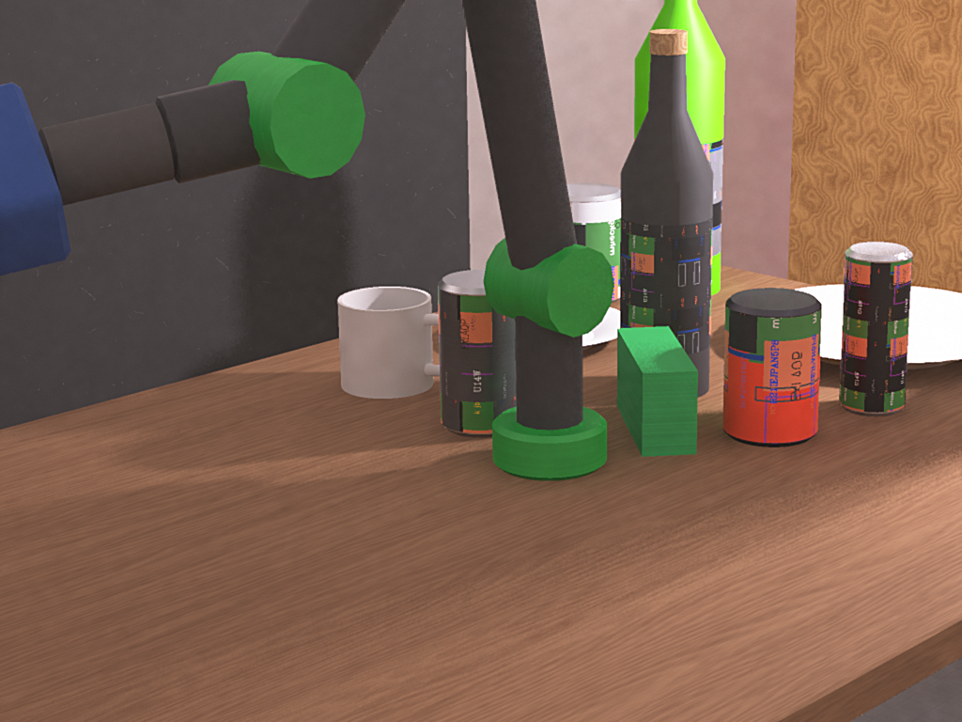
camera depth of the bottle at pixel <668, 213> = 153 cm.
est. distance the block at pixel <657, 391> to pixel <395, 374> = 26 cm.
the can at pixel <473, 356> depth from viewpoint = 147 cm.
deeper object, the block at pixel <657, 391> vs pixel <26, 138> = The block at pixel <657, 391>.
farther-by pixel <395, 374> vs pixel <80, 581> = 35 cm.
